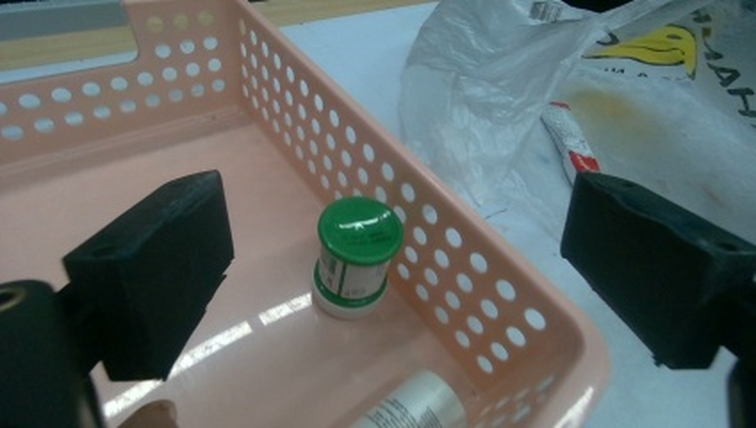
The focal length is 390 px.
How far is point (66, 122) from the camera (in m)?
0.233
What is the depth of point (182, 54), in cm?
24.9
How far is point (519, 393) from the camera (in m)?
0.147
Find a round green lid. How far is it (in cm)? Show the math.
Location: (361, 230)
Edge pixels: (318, 230), (402, 230)
Span in the image = 402 − 318 = 84 px
True span ≈ 3.8 cm
Distance = focal length × true span ÷ span in the image = 390 × 3.8 ÷ 84 = 17.6 cm
